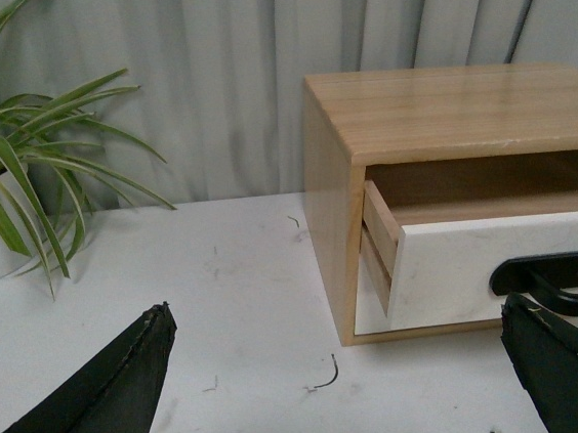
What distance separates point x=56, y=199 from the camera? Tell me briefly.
It's roughly 23.1 inches from the lens.

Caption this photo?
A wooden cabinet with an open white-fronted drawer sits on a white surface near a green plant.

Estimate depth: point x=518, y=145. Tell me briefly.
Close to 12.0 inches.

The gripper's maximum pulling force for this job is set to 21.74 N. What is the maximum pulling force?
The maximum pulling force is 21.74 N.

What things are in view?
Wooden box with open drawer, plant, curtain, white surface, gripper fingers

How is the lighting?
The scene is evenly lit with soft light and no harsh shadows.

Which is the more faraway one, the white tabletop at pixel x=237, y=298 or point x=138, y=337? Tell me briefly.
The white tabletop at pixel x=237, y=298, I'd say.

